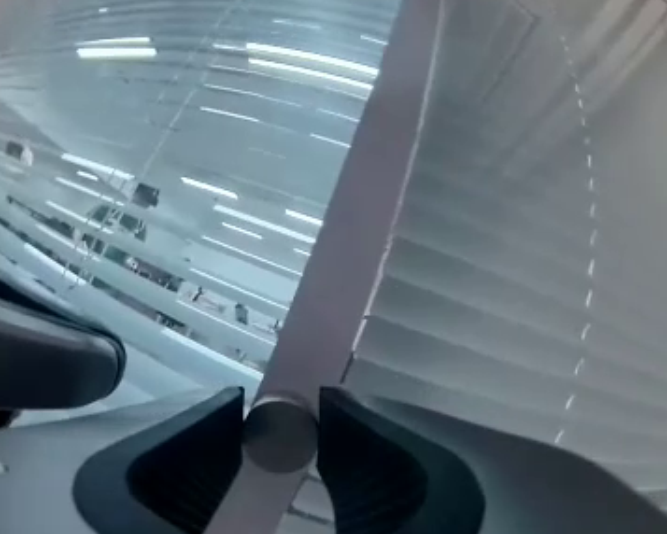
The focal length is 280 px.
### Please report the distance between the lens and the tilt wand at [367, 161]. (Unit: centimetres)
That's 13.8 centimetres.

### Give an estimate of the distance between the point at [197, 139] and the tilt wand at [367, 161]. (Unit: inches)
The distance is about 5.0 inches.

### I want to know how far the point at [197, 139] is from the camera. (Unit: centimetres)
Maybe 17.6 centimetres.

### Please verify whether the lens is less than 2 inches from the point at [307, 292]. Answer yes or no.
No

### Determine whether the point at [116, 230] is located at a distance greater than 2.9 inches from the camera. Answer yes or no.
Yes

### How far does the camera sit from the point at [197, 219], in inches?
6.5 inches, roughly.

